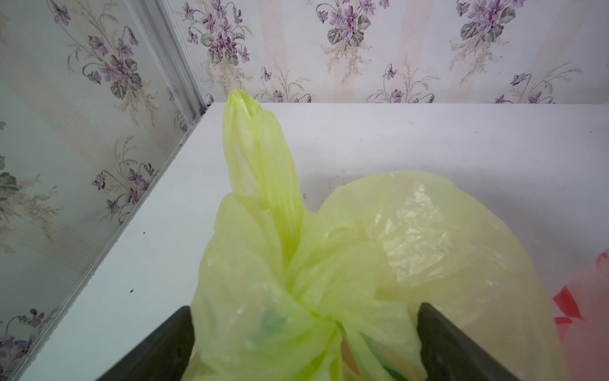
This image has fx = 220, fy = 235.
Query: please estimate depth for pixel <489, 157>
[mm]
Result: Approximately 307 mm.
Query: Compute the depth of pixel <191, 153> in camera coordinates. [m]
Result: The depth is 0.370 m.
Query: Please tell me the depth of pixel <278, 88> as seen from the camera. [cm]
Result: Maybe 43.2 cm.
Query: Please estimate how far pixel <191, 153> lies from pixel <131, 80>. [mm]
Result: Around 143 mm.
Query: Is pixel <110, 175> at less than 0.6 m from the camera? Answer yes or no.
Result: Yes.
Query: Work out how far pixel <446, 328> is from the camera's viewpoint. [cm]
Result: Looks like 7.8 cm.
